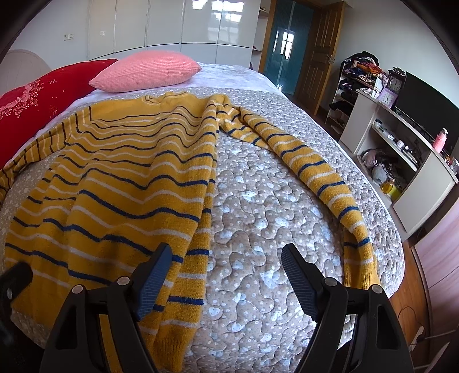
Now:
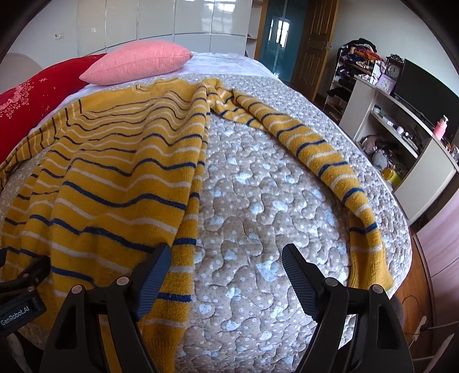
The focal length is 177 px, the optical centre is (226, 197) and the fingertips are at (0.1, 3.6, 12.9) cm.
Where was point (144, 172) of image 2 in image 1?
[161, 187]
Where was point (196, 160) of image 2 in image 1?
[207, 178]
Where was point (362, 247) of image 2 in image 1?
[355, 260]
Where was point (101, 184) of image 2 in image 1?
[119, 195]
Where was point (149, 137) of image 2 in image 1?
[164, 154]
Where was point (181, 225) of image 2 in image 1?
[195, 237]
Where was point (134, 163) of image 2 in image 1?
[149, 178]
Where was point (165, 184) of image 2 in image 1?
[180, 200]
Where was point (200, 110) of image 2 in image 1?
[210, 129]
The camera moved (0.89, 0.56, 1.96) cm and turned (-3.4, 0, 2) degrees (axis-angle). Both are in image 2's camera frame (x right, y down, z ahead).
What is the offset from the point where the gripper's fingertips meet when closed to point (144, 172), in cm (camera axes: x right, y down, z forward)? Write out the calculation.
Same point in image 1: (161, 187)
Lens distortion: too large to triangulate
Estimated depth ≈ 14.7 cm
Right of the camera ≈ -7.4 cm
Down from the camera ≈ -2.3 cm
Offset = (right, down, depth) - fingertips = (-7.4, -2.3, 14.7) - (0.1, 3.6, 12.9) = (-7.5, -5.9, 1.8) cm
Is that point where the fingertips would close? no
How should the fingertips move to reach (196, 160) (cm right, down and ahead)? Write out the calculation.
Same point in image 1: (207, 178)
Lens distortion: too large to triangulate
Estimated depth ≈ 17.0 cm
Right of the camera = (x - centre x) * depth / focal length = (196 - 226) * 17.0 / 177 = -2.9 cm
Down from the camera = (y - centre y) * depth / focal length = (160 - 197) * 17.0 / 177 = -3.6 cm
Offset = (right, down, depth) - fingertips = (-2.9, -3.6, 17.0) - (0.1, 3.6, 12.9) = (-3.0, -7.2, 4.1) cm
Is that point where the fingertips would close? no
